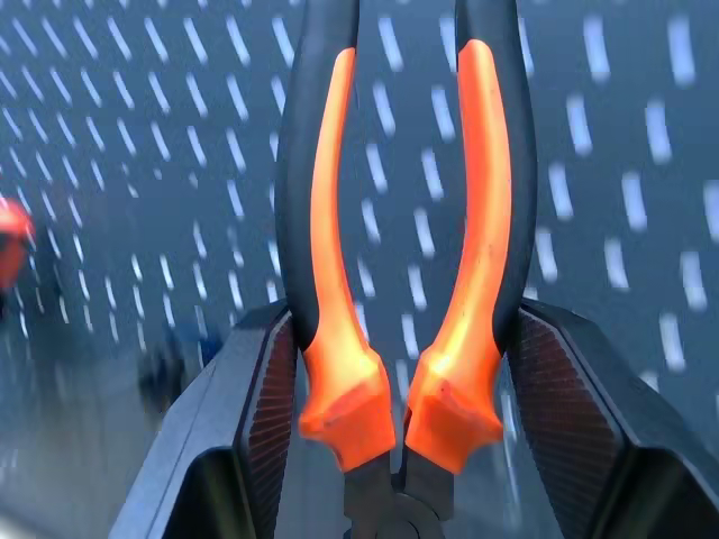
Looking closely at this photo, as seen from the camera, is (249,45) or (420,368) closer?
(420,368)

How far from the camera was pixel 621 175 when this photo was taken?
0.125 metres

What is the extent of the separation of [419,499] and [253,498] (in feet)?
0.123

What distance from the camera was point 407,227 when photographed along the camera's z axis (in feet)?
0.493

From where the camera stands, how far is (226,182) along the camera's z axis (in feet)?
0.569

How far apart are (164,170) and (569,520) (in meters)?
0.181

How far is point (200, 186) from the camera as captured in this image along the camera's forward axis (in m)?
0.179

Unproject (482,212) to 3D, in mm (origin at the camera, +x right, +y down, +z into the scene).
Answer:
(24, -11, 83)

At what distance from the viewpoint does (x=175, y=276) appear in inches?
7.59

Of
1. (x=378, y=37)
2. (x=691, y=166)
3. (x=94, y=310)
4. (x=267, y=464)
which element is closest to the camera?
(x=267, y=464)

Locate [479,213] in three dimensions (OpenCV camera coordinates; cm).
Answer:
(2.4, -1.0, 8.4)

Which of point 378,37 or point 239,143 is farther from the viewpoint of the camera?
point 239,143

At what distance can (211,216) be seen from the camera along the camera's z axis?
7.05 inches

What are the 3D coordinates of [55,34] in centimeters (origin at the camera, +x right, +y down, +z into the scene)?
(-13.1, -10.3, 19.2)

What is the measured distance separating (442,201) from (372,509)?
9.4cm

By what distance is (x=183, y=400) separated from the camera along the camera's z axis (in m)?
0.067

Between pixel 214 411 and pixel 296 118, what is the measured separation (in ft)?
0.175

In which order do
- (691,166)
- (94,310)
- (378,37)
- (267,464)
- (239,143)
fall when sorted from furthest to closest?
(94,310), (239,143), (378,37), (691,166), (267,464)

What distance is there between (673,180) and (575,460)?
3.62 inches

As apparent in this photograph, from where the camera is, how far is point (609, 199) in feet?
0.416

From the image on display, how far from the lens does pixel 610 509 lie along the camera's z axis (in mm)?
62

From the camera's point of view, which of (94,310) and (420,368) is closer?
(420,368)

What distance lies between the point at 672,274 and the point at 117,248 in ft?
0.703
